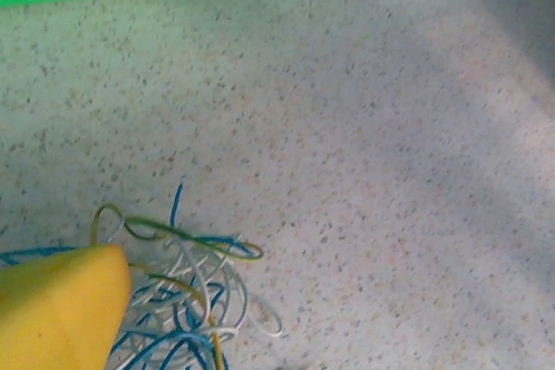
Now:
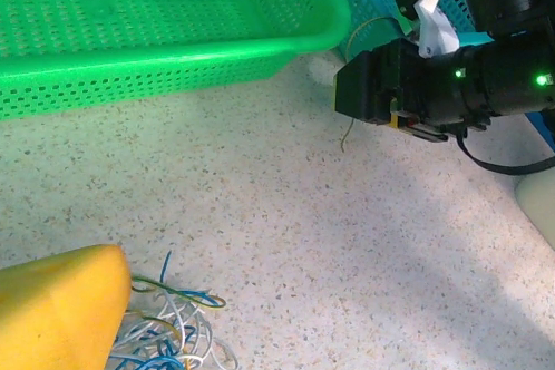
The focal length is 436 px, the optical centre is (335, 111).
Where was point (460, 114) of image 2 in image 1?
moved
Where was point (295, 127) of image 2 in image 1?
[329, 33]
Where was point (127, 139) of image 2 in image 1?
[116, 45]
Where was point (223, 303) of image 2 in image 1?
[256, 250]
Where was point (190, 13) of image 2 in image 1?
out of view
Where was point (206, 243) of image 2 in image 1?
[229, 175]
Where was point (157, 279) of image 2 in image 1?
[167, 222]
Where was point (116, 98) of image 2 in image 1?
out of view
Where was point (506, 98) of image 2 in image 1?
moved
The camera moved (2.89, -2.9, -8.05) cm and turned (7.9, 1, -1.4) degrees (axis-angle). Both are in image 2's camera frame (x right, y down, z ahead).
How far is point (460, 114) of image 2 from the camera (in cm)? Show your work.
Match in image 1: it moved, so can't triangulate
Depth by eye: about 32.0 cm
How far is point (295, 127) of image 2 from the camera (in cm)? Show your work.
Match in image 1: (329, 33)
Lens distortion: small
With the camera's turn undone = (329, 33) rotated by (-7.9, -1, 1.4) degrees = (323, 94)
Shift in y = 94 - 127 = -33 px
Pixels from centre = 94 - 111 = -17 px
Depth = (focal length * move down - pixels from centre * move ahead) / shift = (436 * (-2.9) - (-17) * (-8.05)) / (-33) = (-1264.4 - 136.85) / (-33) = -1401.25 / (-33) = 42.5 cm
